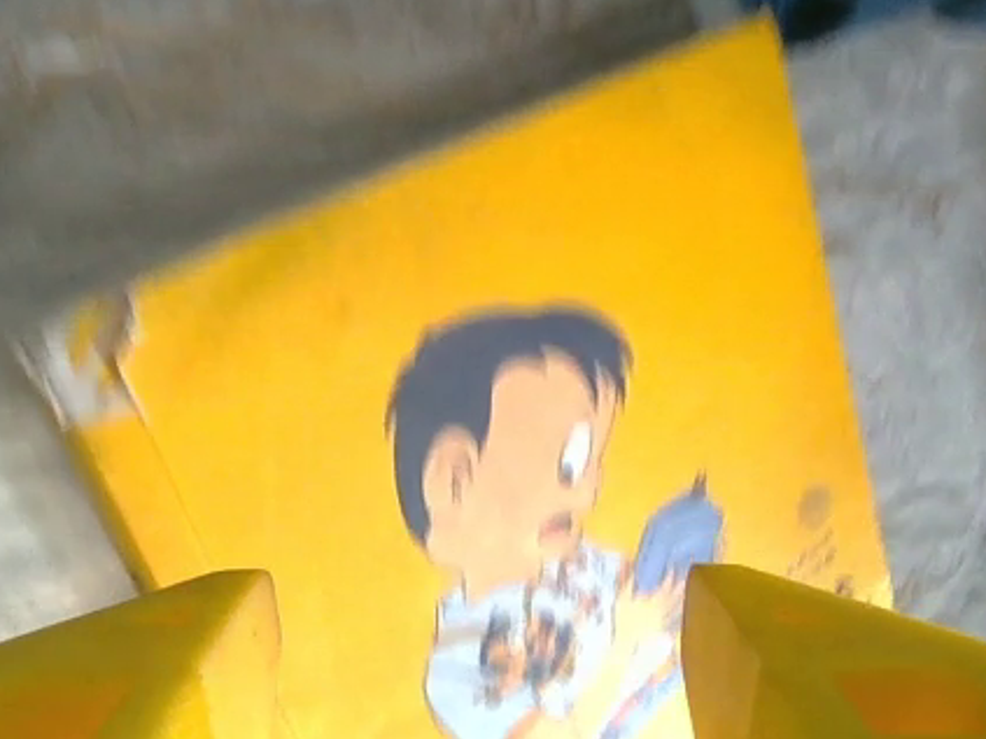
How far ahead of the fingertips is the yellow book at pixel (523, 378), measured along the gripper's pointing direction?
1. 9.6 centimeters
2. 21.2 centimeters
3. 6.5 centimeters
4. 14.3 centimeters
3

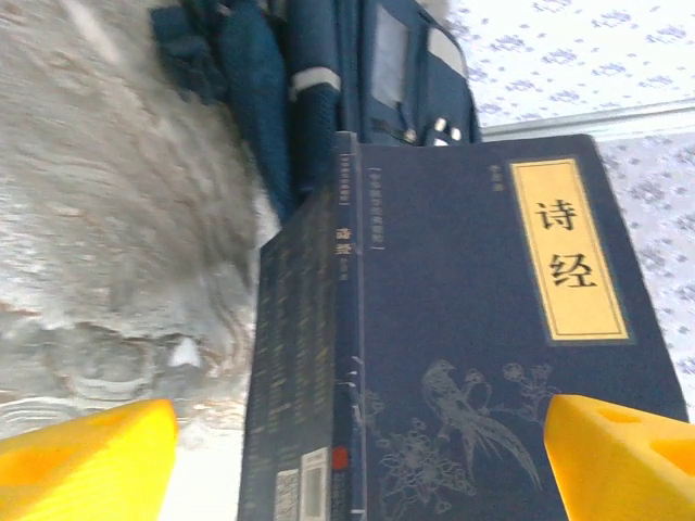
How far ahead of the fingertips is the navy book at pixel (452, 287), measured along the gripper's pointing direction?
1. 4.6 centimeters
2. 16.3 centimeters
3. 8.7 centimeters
3

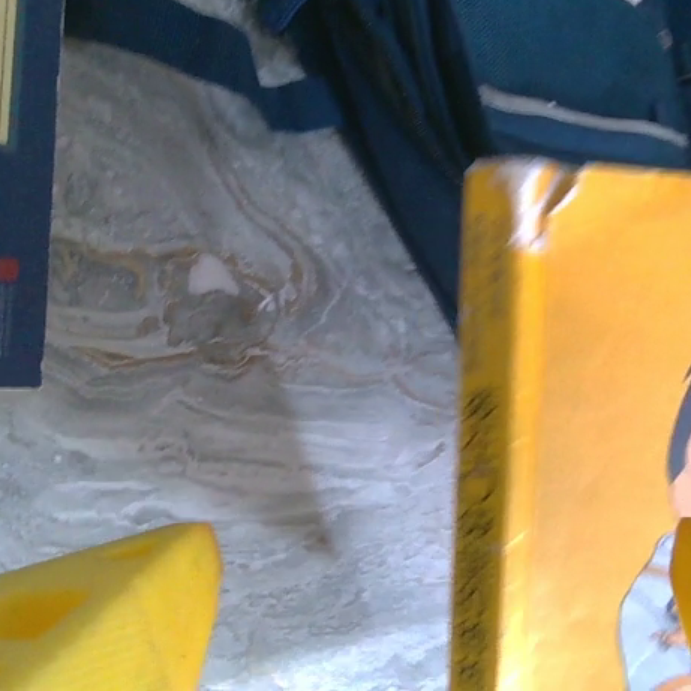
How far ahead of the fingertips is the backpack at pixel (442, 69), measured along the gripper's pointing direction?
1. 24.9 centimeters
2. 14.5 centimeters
1

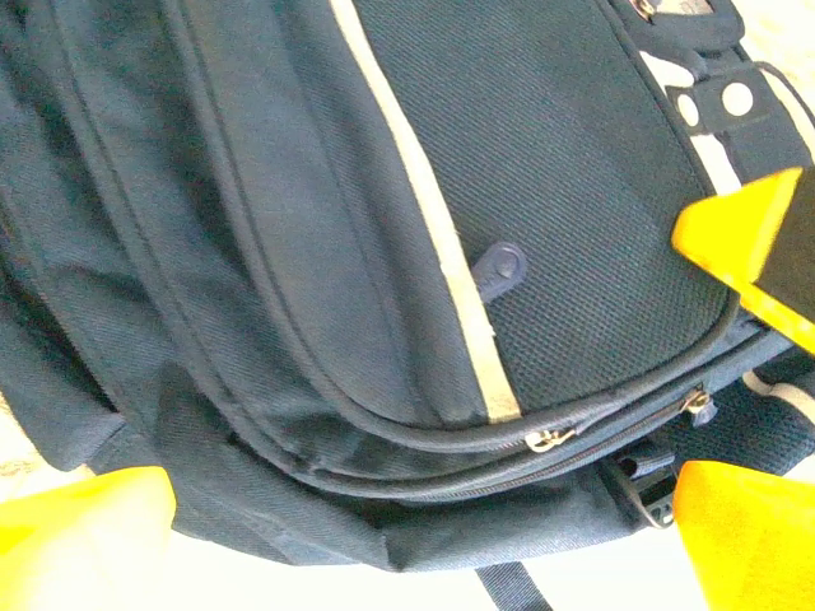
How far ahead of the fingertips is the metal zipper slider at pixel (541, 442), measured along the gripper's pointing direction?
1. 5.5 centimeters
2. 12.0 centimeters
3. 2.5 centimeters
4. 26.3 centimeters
1

